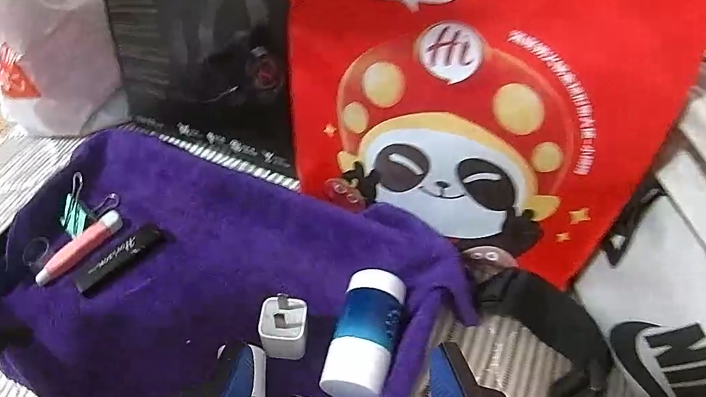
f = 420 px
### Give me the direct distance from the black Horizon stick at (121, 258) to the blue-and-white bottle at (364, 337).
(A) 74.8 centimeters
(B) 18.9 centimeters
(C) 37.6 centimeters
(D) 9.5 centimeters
B

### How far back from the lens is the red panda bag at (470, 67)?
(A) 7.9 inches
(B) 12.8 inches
A

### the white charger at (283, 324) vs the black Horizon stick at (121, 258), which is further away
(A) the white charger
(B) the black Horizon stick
B

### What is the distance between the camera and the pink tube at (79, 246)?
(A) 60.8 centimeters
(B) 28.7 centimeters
B

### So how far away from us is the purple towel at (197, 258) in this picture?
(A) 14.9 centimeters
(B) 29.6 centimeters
B

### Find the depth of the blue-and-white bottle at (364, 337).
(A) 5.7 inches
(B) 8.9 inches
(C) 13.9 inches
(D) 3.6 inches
B

